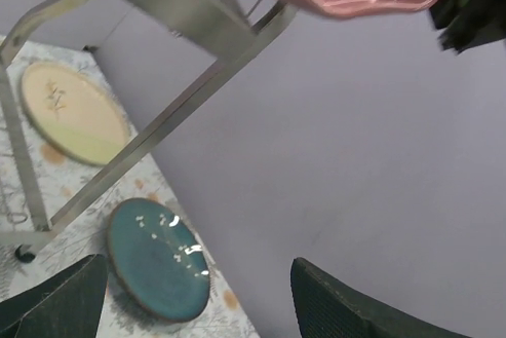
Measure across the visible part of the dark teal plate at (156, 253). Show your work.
True span ≈ 21.1 cm
Edge pixels: (114, 211), (202, 309)
Span in pixels = √((202 - 114)² + (309 - 211)²) = 132 px
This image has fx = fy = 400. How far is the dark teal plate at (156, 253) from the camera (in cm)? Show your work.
Depth = focal length × true span / span in pixels = 400 × 21.1 / 132 = 63.9 cm
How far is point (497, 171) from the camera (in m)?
0.582
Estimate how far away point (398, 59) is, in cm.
62.1
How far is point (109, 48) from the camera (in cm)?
87.6
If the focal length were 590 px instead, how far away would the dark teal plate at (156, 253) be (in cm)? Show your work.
Depth = focal length × true span / span in pixels = 590 × 21.1 / 132 = 94.3 cm
